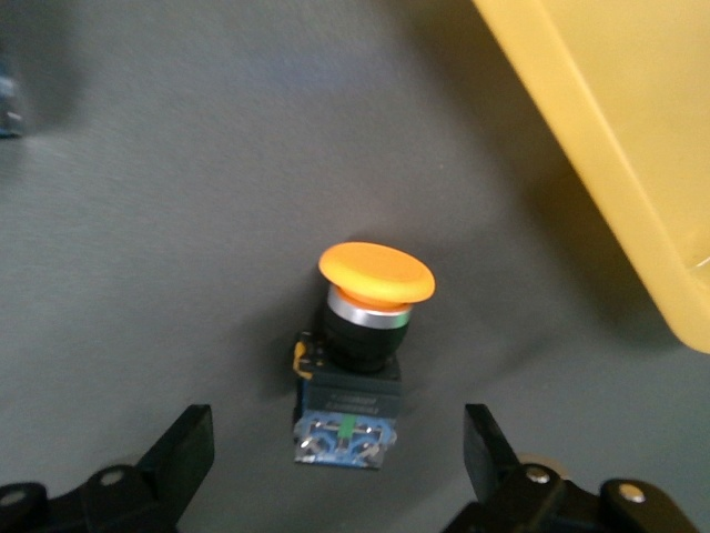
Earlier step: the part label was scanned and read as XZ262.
Q1. How long would a straight line from the surface at (x=345, y=68) to the surface at (x=267, y=150) be? A rough figure will do.
A1. Approximately 4 cm

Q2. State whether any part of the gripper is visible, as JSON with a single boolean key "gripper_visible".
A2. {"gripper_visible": true}

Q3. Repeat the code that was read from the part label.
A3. The code read from the part label was XZ262.

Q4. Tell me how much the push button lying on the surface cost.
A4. The photo can't show what the push button cost, so I can't tell.

Q5. The yellow button located at (x=361, y=353) and the surface at (x=241, y=188): distance? A rough figure will do.
A5. Approximately 7 cm

Q6. What's the depth to the surface at (x=154, y=193)? A rough figure will do.
A6. Approximately 15 cm

Q7. So how far away from us is the yellow button located at (x=361, y=353) in this picture? A rough figure will do.
A7. Approximately 14 cm

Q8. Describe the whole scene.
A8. A push button with a rounded orange-yellow cap, a silver ring and a black body with a blue end lies on a plain grey surface. Part of a yellow plastic container fills the upper right corner, and a small piece of another object shows at the left edge. Two black gripper fingers reach in from the bottom.

